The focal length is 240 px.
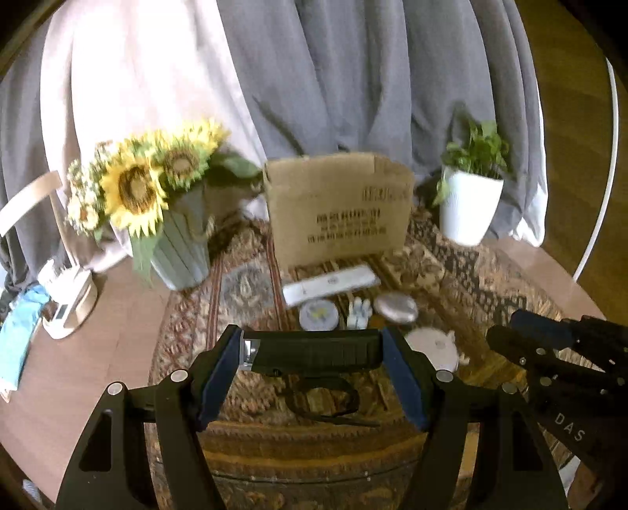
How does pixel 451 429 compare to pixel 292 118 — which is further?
pixel 292 118

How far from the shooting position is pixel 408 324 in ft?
0.932

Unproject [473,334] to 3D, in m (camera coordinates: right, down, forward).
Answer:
(0.222, 0.093, 0.267)

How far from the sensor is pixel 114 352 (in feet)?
0.873

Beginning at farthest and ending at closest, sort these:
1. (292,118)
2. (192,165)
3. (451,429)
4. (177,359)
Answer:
(292,118), (177,359), (192,165), (451,429)

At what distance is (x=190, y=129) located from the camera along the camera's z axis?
0.955 feet

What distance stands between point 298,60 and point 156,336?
50.1 centimetres

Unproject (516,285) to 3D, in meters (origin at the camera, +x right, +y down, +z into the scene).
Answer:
(0.378, 0.036, 0.325)

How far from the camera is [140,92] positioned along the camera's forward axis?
276 millimetres

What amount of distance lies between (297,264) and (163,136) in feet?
0.951

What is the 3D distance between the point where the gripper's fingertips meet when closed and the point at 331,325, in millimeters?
163

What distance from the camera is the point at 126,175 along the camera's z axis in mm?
201

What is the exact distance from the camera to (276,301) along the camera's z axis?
346mm

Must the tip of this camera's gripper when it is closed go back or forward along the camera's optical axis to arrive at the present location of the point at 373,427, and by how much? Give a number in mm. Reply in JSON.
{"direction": "forward", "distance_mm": 64}

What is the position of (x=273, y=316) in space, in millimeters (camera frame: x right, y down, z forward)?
(-52, 69, 324)

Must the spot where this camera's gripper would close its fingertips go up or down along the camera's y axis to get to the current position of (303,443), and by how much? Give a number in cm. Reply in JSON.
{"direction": "down", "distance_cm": 13.6}

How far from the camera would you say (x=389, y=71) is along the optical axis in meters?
0.311

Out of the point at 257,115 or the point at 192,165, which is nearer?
the point at 192,165

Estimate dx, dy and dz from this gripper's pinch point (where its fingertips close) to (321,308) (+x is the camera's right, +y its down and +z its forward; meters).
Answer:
(0.013, 0.019, 0.177)

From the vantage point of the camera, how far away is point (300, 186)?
0.317 m

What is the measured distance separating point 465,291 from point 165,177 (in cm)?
44.7

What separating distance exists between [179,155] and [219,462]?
1.123 feet

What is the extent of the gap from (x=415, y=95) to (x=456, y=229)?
12.55 inches

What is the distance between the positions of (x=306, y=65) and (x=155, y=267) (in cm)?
43.0

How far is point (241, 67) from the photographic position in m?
0.348

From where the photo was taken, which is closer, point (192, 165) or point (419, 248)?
point (192, 165)

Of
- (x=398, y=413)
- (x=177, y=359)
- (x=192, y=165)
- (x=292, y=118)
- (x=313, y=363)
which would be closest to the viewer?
(x=313, y=363)
